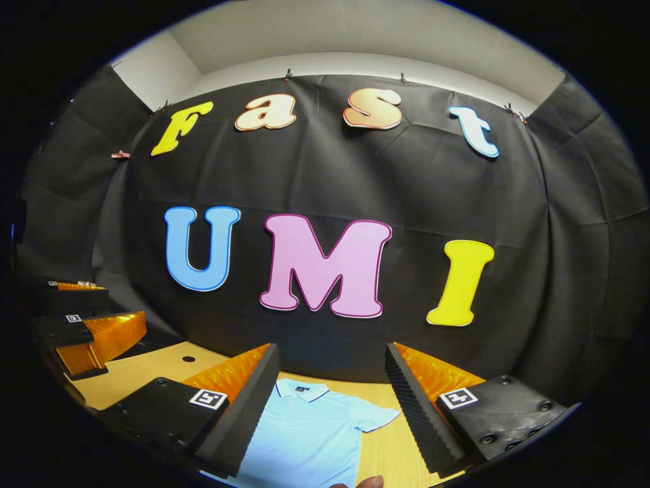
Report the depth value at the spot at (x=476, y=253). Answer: approx. 21.0in
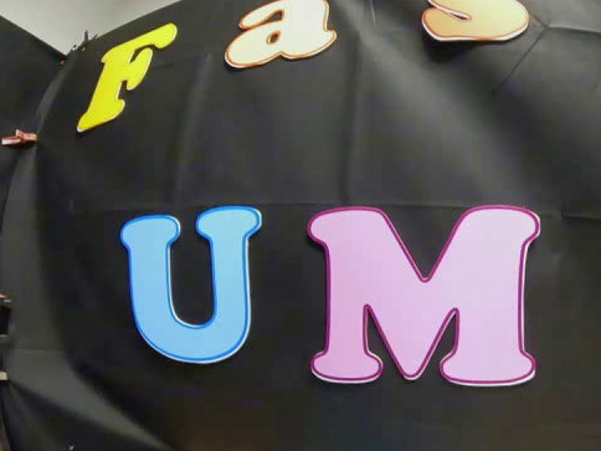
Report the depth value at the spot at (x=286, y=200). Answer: approx. 25.9in
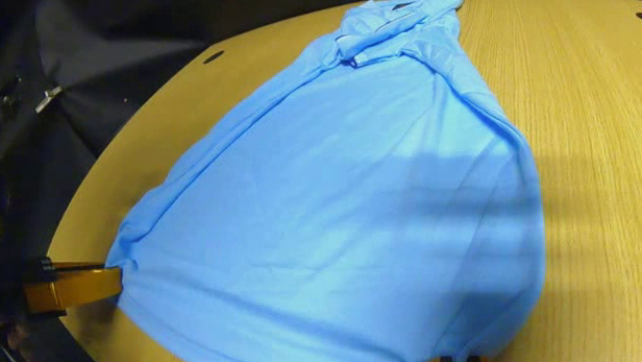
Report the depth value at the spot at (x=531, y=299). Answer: approx. 4.6in
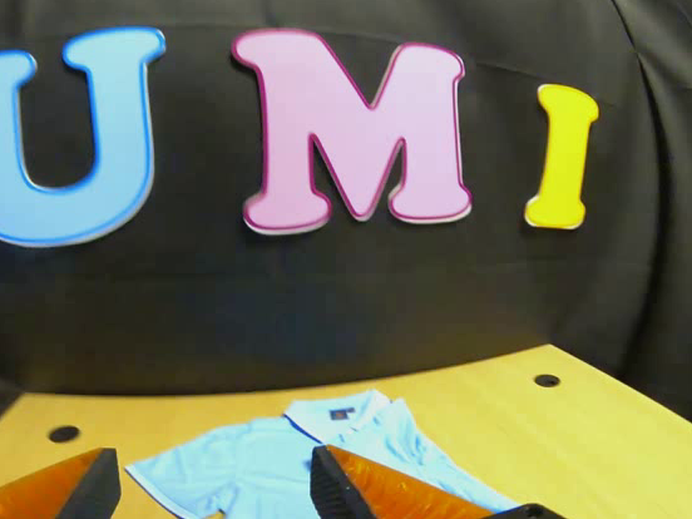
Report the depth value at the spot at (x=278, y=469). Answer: approx. 17.7in
